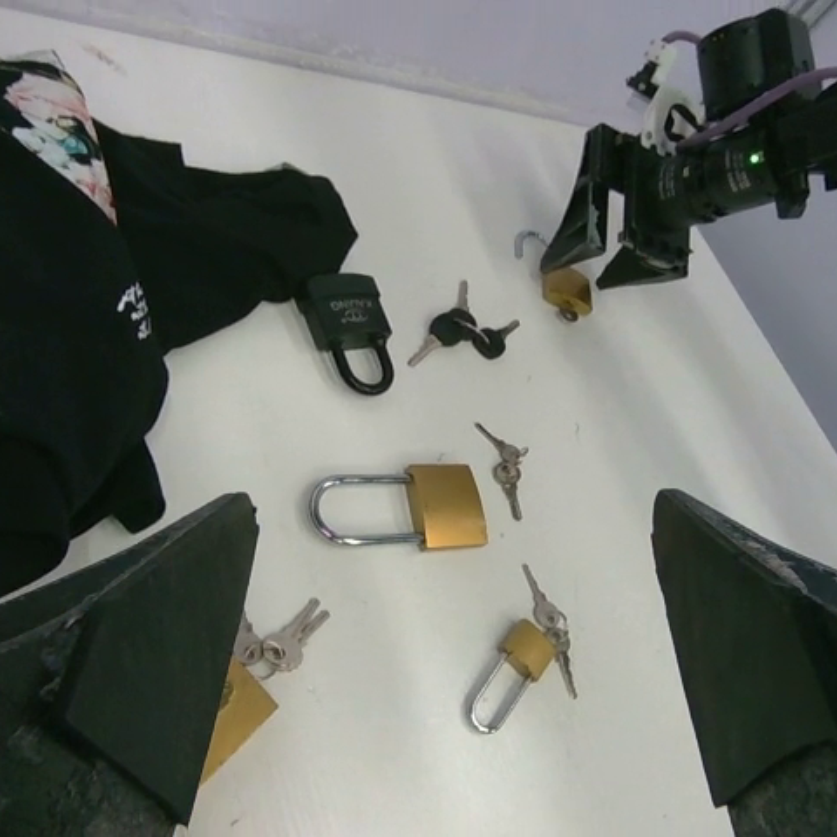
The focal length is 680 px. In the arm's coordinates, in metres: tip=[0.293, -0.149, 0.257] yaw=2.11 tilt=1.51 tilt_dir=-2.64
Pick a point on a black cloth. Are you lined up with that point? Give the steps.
Black cloth: at (46, 297)
Spot straight below the gripper: (218, 720)
Error right in the picture: about -0.120 m
Error up in the picture: about 0.137 m
Picture right, in the arm's axes = (cos(yaw), sin(yaw)) = (cos(2.11), sin(2.11)) = (-0.513, 0.858)
Picture up, in the arm's axes = (-sin(yaw), cos(yaw)) = (-0.858, -0.513)
Move = error right * picture right + error up * picture up = -0.120 * (-0.513, 0.858) + 0.137 * (-0.858, -0.513) = (-0.056, -0.173) m
New position = tip + move = (0.293, -0.149) + (-0.056, -0.173) = (0.237, -0.322) m
Distance to move = sqrt((-0.056)^2 + (-0.173)^2) = 0.182 m
Lined up (within 0.02 m)? 0.182 >= 0.02, so no
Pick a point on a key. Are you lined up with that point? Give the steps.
Key: at (283, 649)
Spot straight below the gripper: (218, 720)
Error right in the picture: about 0.025 m
Error up in the picture: about 0.036 m
Picture right, in the arm's axes = (cos(yaw), sin(yaw)) = (cos(2.11), sin(2.11)) = (-0.513, 0.858)
Picture up, in the arm's axes = (-sin(yaw), cos(yaw)) = (-0.858, -0.513)
Move = error right * picture right + error up * picture up = 0.025 * (-0.513, 0.858) + 0.036 * (-0.858, -0.513) = (-0.044, 0.003) m
New position = tip + move = (0.293, -0.149) + (-0.044, 0.003) = (0.249, -0.146) m
Distance to move = sqrt((-0.044)^2 + 0.003^2) = 0.044 m
Lined up (within 0.02 m)? 0.044 >= 0.02, so no
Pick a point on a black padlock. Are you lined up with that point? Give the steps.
Black padlock: at (340, 306)
Spot straight below the gripper: (218, 720)
Error right in the picture: about 0.024 m
Error up in the picture: about 0.257 m
Picture right, in the arm's axes = (cos(yaw), sin(yaw)) = (cos(2.11), sin(2.11)) = (-0.513, 0.858)
Picture up, in the arm's axes = (-sin(yaw), cos(yaw)) = (-0.858, -0.513)
Move = error right * picture right + error up * picture up = 0.024 * (-0.513, 0.858) + 0.257 * (-0.858, -0.513) = (-0.233, -0.111) m
New position = tip + move = (0.293, -0.149) + (-0.233, -0.111) = (0.060, -0.260) m
Distance to move = sqrt((-0.233)^2 + (-0.111)^2) = 0.258 m
Lined up (within 0.02 m)? 0.258 >= 0.02, so no
